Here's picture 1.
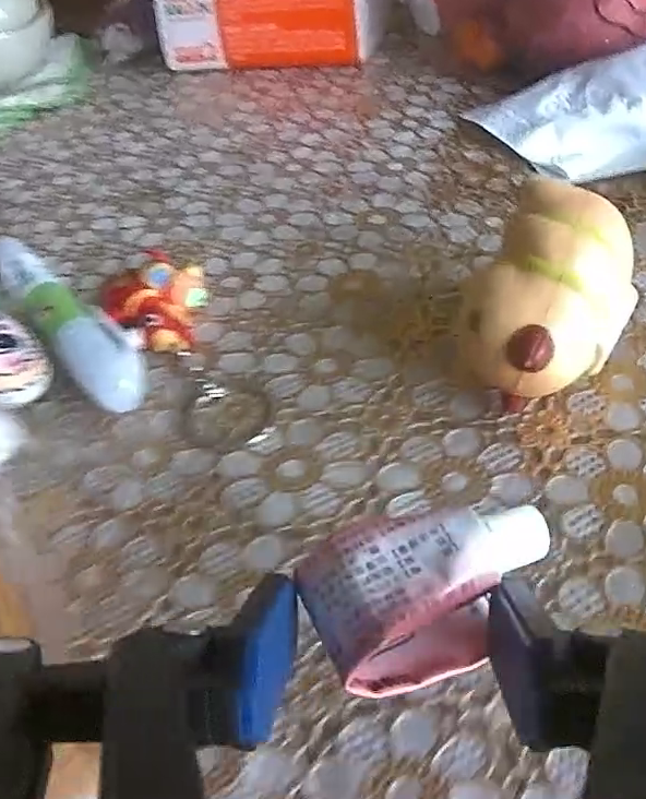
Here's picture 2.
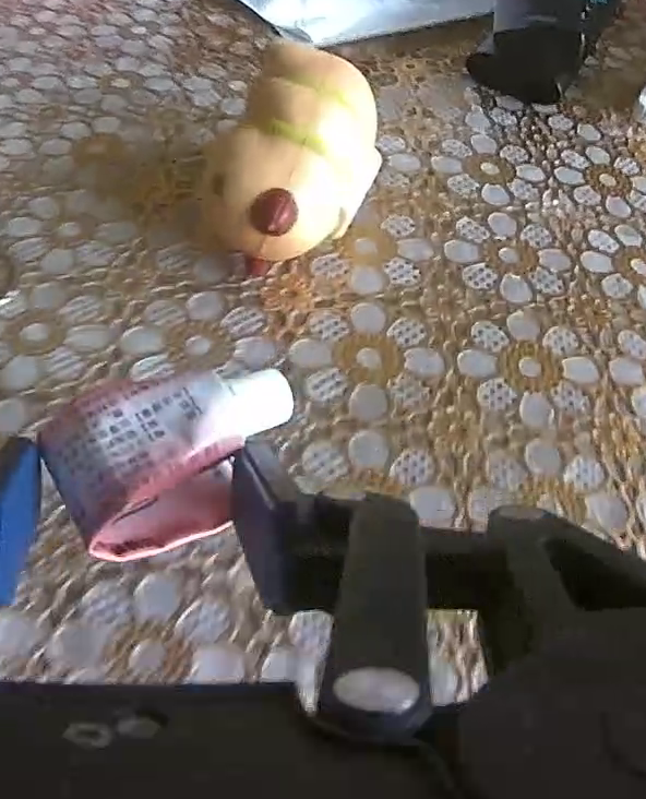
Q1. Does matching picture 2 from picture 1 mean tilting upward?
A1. no

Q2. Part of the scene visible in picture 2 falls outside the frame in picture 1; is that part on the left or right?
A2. right

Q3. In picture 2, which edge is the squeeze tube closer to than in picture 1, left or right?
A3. left

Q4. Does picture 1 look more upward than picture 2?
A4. yes

